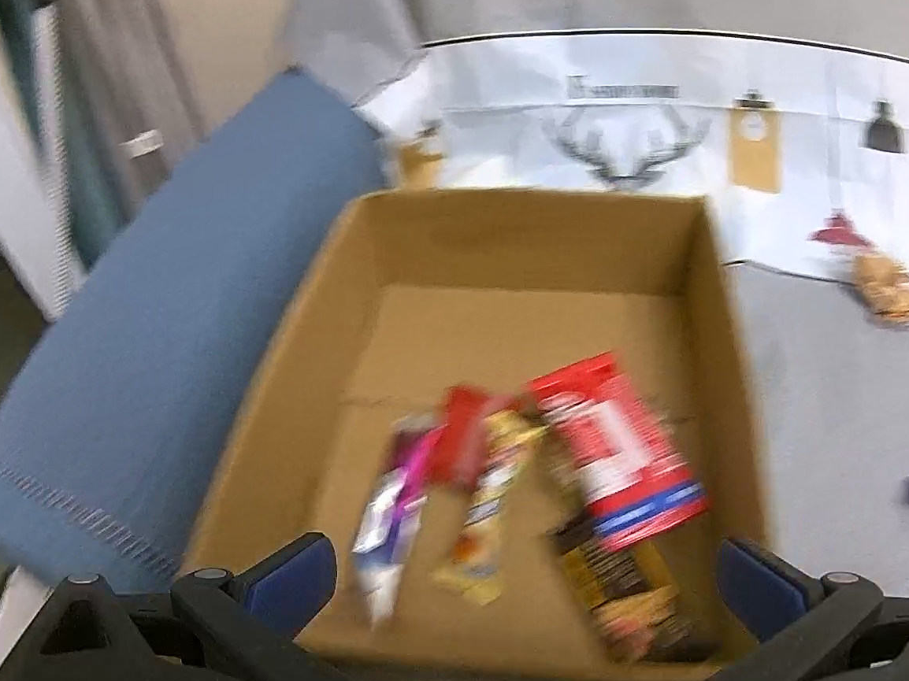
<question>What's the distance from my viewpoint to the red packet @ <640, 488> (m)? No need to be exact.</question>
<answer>approximately 0.33 meters</answer>
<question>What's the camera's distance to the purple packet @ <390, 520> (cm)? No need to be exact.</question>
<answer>approximately 35 centimeters</answer>
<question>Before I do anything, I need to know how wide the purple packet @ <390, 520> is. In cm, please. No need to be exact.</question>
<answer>approximately 4 centimeters</answer>
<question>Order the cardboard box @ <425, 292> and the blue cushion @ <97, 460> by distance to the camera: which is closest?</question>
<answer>the blue cushion</answer>
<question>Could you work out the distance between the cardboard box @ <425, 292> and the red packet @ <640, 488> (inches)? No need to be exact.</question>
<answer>approximately 11 inches</answer>
